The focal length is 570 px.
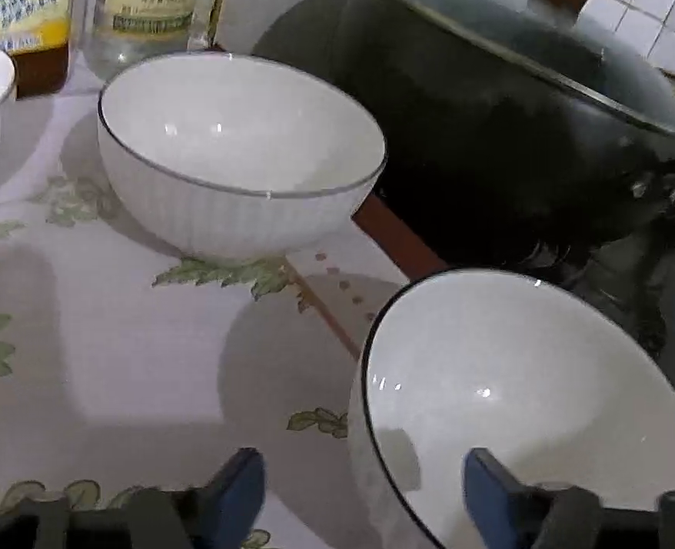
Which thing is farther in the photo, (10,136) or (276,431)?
(10,136)

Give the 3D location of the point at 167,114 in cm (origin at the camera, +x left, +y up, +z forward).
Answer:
(7.8, 7.4, 25.0)

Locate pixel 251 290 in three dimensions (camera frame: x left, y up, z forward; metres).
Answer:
(0.035, -0.006, 0.233)

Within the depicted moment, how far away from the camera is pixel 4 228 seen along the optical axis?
0.717 ft

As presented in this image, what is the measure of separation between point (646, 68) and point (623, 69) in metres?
0.049

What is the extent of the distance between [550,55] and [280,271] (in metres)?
0.178

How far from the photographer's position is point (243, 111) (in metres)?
0.270

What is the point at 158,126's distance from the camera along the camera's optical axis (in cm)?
24.7

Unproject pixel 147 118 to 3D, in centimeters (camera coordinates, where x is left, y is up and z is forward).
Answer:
(8.4, 7.0, 24.0)

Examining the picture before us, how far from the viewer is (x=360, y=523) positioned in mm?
166

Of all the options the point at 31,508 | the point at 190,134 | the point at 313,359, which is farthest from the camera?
the point at 190,134

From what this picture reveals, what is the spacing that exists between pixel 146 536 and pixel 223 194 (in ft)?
0.405

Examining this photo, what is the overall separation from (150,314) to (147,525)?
0.136 m

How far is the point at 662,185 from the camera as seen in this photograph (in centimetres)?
28.6

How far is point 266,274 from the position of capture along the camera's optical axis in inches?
9.60

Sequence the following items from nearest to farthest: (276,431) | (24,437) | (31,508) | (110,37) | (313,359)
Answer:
1. (31,508)
2. (24,437)
3. (276,431)
4. (313,359)
5. (110,37)

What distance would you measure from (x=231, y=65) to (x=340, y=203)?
0.353ft

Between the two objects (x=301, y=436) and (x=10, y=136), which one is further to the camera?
(x=10, y=136)

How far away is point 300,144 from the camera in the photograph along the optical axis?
0.271m

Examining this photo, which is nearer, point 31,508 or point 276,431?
point 31,508

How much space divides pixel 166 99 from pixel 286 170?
0.067 metres

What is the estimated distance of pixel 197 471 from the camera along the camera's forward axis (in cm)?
16.5

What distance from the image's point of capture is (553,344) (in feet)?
0.636
